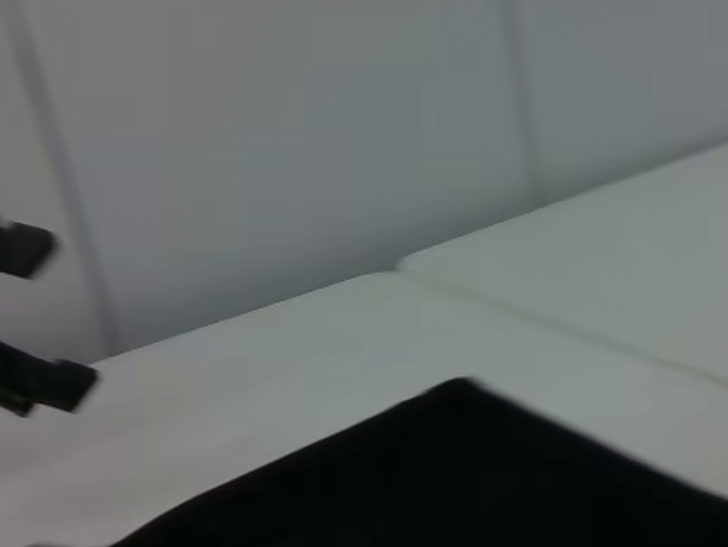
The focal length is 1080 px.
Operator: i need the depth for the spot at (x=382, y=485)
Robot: Roughly 0.512m.
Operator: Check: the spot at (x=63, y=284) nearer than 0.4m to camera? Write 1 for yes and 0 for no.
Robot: 0
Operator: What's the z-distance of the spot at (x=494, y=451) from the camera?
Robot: Approximately 0.528m.
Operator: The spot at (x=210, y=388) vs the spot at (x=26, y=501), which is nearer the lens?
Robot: The spot at (x=26, y=501) is nearer the lens.
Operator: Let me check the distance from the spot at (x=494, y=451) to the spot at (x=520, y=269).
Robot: approx 0.290m
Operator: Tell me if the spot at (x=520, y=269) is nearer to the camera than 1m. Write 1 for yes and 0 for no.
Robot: 1
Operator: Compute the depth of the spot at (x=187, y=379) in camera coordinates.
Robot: Around 0.716m.
